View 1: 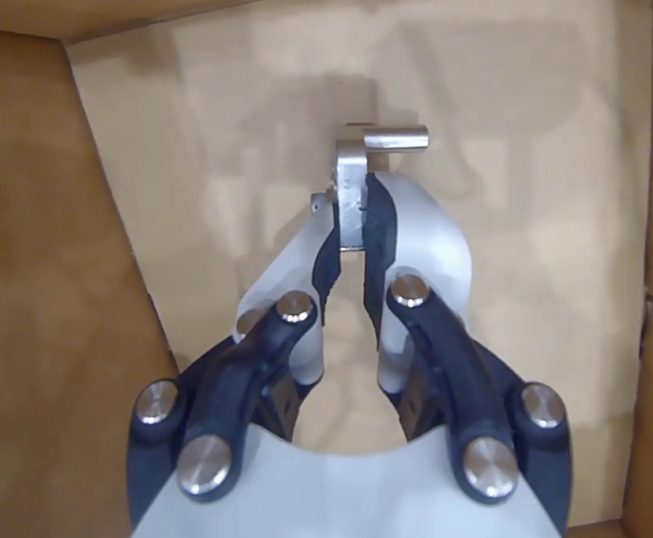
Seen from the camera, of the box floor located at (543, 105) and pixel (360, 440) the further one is pixel (360, 440).
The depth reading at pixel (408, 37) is 11.8 centimeters.
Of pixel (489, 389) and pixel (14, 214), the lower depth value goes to pixel (489, 389).
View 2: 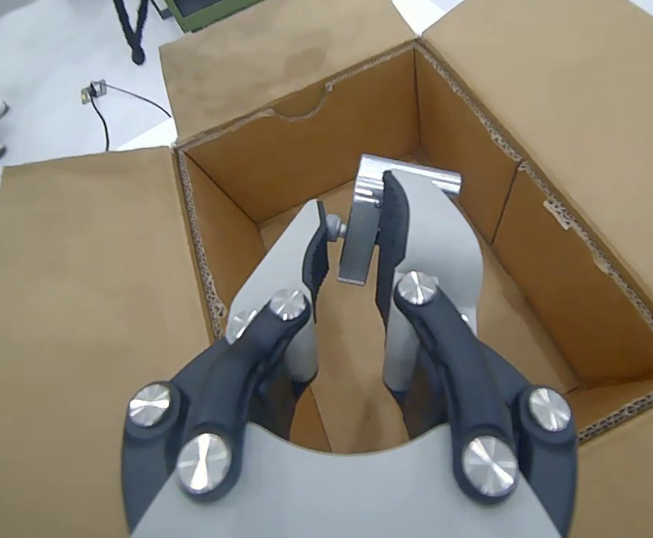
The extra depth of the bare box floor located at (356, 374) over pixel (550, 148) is 15.5 centimeters.
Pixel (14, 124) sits 162.5 centimeters from the camera.
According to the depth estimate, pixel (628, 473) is 16.1 centimeters from the camera.
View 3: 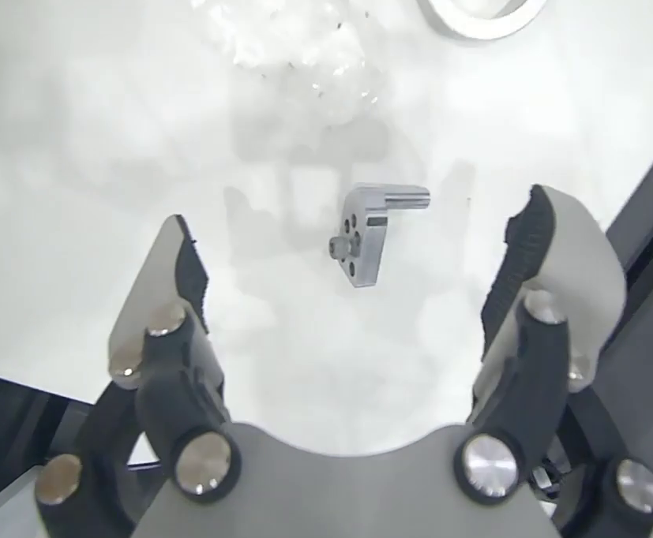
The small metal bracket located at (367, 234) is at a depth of 15.0 centimeters.
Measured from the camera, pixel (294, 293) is 19.7 centimeters away.
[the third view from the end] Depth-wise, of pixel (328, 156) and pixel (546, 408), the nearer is pixel (546, 408).
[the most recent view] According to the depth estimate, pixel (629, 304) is 43.7 centimeters from the camera.
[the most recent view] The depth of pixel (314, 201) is 17.0 centimeters.
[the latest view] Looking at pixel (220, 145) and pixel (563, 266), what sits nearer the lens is pixel (563, 266).
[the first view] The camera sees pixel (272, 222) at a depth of 15.7 centimeters.
